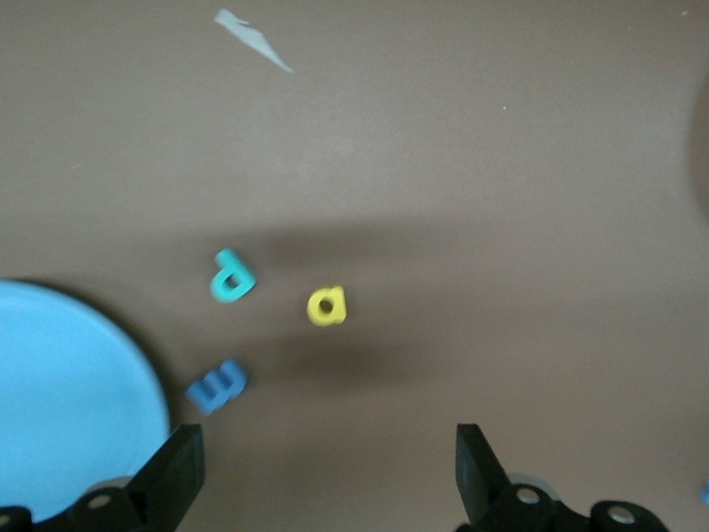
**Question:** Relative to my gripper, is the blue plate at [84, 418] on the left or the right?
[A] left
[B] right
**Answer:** A

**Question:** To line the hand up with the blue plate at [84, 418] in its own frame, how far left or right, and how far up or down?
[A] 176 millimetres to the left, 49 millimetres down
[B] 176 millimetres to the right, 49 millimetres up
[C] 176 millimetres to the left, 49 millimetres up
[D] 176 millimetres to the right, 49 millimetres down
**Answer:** A

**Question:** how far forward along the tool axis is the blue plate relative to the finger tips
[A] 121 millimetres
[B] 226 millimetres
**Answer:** A

